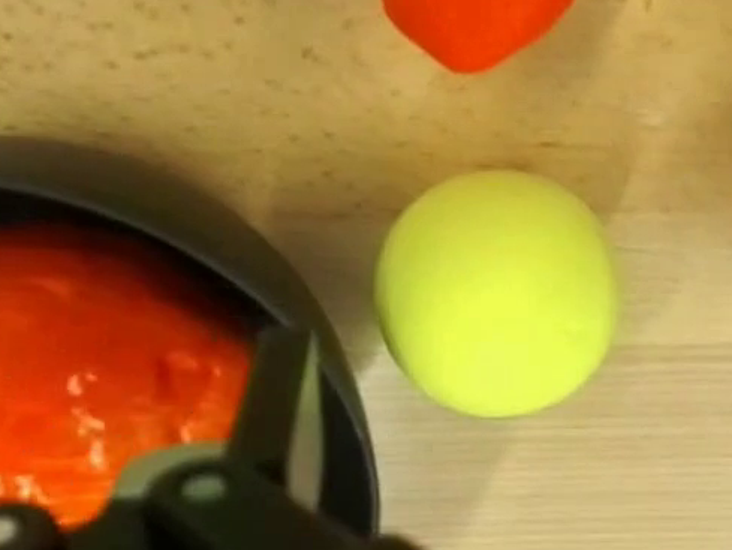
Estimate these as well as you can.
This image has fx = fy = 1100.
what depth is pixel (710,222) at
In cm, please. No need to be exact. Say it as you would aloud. Twenty-nine centimetres.
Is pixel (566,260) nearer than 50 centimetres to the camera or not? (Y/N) Y.
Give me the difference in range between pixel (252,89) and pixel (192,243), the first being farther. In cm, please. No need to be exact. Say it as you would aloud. Five centimetres.
